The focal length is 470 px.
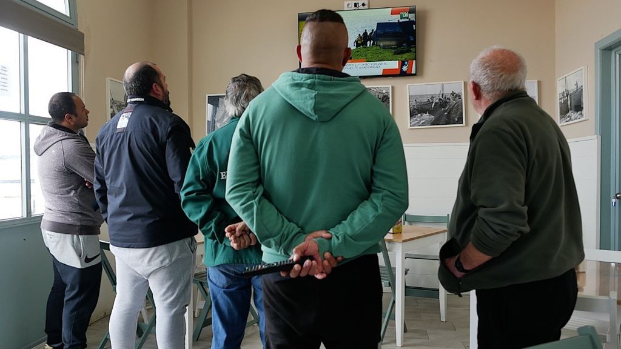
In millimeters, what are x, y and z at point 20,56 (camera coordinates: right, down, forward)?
(-1991, -813, 3242)

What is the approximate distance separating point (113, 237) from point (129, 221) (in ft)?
0.45

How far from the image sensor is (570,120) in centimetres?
417

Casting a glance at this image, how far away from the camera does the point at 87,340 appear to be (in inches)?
136

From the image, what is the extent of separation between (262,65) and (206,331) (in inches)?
111

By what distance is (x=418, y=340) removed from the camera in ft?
11.4

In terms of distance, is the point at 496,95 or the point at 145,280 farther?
the point at 145,280

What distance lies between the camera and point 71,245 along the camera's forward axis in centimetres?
276

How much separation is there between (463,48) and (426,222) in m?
1.78

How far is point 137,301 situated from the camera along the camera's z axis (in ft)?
7.29

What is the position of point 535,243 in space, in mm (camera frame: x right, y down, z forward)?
(706, 218, 1484)

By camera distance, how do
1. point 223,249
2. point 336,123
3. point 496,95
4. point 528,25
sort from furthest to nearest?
1. point 528,25
2. point 223,249
3. point 496,95
4. point 336,123

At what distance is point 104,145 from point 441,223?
3.65 metres

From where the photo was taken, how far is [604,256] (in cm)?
227

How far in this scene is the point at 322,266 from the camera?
1300mm

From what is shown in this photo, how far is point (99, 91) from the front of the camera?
4.10m

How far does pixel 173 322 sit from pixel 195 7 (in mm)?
4055

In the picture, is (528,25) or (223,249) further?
(528,25)

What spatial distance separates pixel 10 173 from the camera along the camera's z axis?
3.16 m

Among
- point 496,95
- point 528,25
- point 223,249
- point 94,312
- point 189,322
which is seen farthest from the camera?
point 528,25

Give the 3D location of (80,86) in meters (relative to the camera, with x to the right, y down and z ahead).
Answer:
(-1.87, -0.72, 3.85)

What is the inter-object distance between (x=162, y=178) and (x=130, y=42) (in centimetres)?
309

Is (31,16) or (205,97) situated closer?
(31,16)
